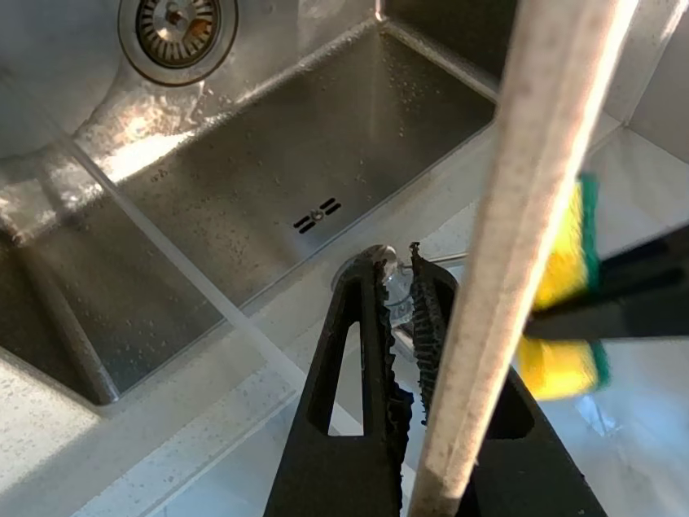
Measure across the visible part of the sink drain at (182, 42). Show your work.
Real size ~ 10.6 cm
Edge pixels: (120, 42), (231, 42)
Size in the image = 231 - 120 = 111 px
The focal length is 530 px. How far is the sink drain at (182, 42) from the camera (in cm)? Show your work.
Depth = focal length * real size / size in the image = 530 * 10.6 / 111 = 50.6 cm
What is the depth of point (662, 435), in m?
0.488
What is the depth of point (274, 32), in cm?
53.6
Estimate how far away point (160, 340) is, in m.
0.457
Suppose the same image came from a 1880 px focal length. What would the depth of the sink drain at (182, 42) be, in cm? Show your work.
Depth = focal length * real size / size in the image = 1880 * 10.6 / 111 = 179.5 cm
